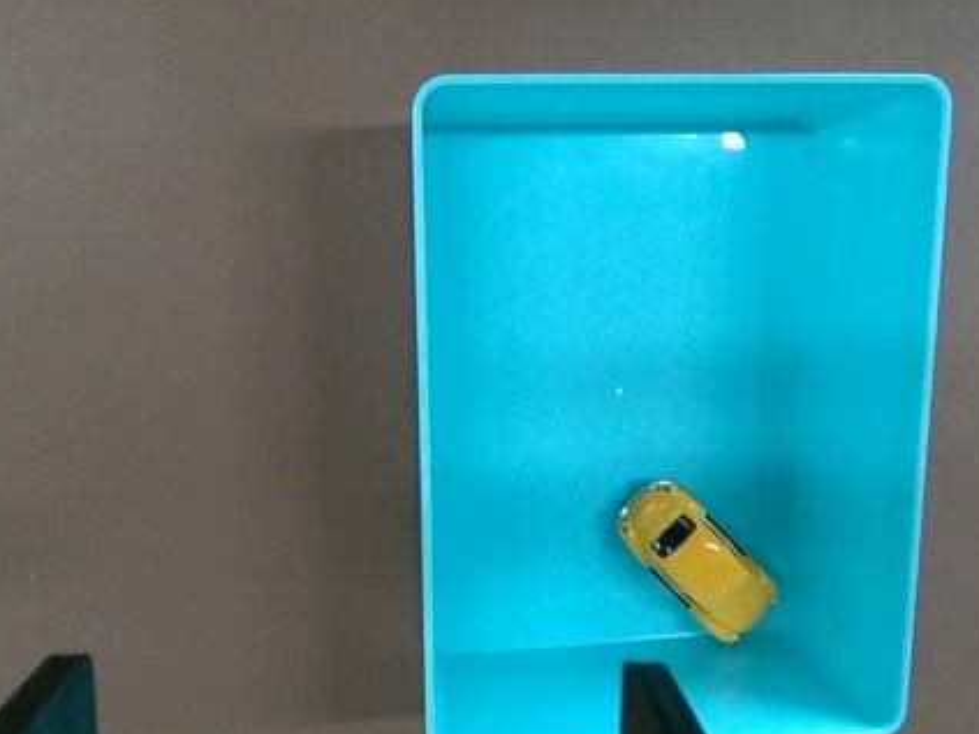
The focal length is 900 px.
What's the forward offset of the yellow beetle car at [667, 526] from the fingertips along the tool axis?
319 millimeters forward.
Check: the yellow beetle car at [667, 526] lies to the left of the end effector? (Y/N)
N
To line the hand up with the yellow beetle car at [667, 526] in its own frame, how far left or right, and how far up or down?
147 millimeters right, 72 millimeters down.
